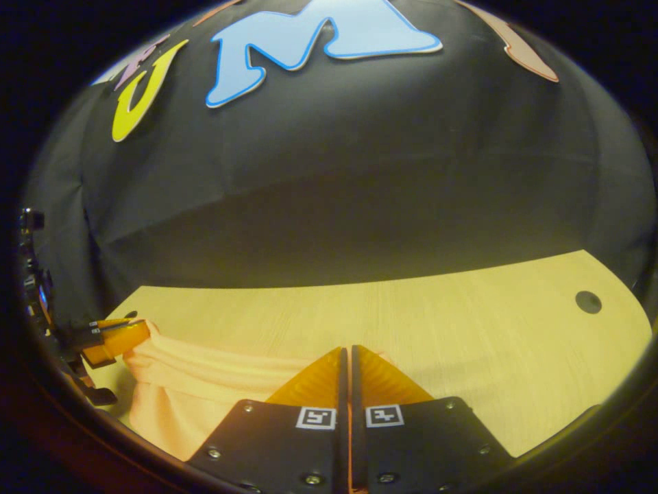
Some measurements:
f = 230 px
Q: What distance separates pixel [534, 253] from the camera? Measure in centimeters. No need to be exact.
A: That's 23 cm.
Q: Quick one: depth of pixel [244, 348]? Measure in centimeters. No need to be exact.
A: Depth: 23 cm.
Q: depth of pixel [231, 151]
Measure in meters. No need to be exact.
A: Roughly 0.26 m.
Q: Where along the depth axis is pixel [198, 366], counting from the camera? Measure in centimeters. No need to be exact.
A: I'd estimate 19 cm.
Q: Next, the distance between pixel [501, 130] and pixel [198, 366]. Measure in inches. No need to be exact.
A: I get 19 in.
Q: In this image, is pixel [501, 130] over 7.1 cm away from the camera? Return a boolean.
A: True
